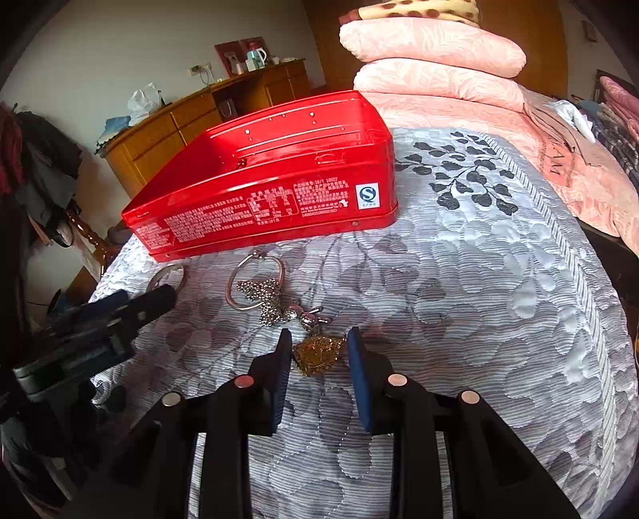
> The spot at pixel column 315, row 454 and the spot at pixel column 226, row 109: distance, in cm? Tell me briefly.
About 209.9 centimeters, straight-line.
> What's the distance to the spot at pixel column 124, row 248 from the camera position, in cm? Tell me briefly.
Maybe 27.0 centimeters.
> Guess how far the spot at pixel column 315, row 285 is from the lens. Report lengths in cm. Tell me briefly.
It's 15.9 centimeters away.
> What's the distance from my viewpoint to the spot at pixel column 391, row 389, in cm? Tell me briefly.
It's about 7.1 centimeters away.
> How far off is the spot at pixel column 315, row 454 from whoever took this picture, in cm? Tell me briefly.
Approximately 9.3 centimeters.
> distance from camera to the spot at pixel column 237, row 205, in cm? Tell me briefly.
About 16.6 centimeters.
> What's the depth of the spot at pixel column 184, row 436 in this frame, in cm? Tell me briefly.
5.2 centimeters, roughly.
